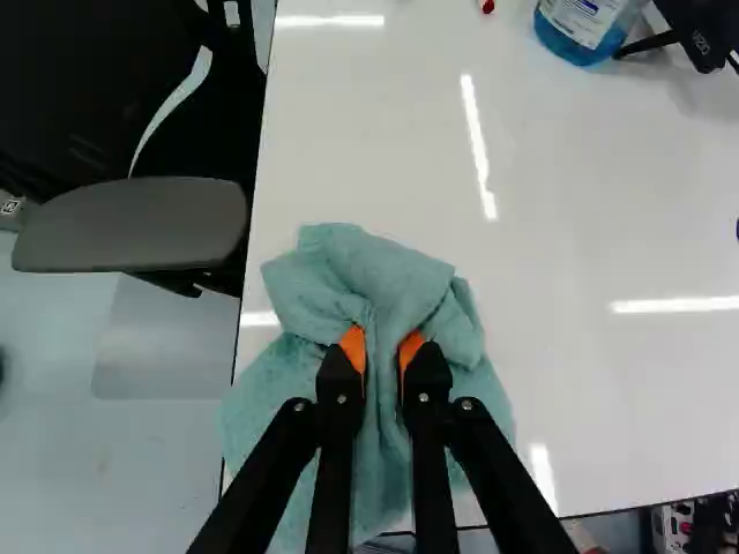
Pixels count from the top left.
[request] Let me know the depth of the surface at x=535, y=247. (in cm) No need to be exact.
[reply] 24 cm
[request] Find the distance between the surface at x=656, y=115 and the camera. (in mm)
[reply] 297 mm
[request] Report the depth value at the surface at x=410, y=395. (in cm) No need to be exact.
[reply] 13 cm
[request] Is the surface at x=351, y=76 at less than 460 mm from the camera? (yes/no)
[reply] yes
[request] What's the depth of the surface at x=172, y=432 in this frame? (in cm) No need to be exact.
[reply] 90 cm
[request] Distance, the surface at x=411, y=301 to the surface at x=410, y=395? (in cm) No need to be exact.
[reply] 6 cm
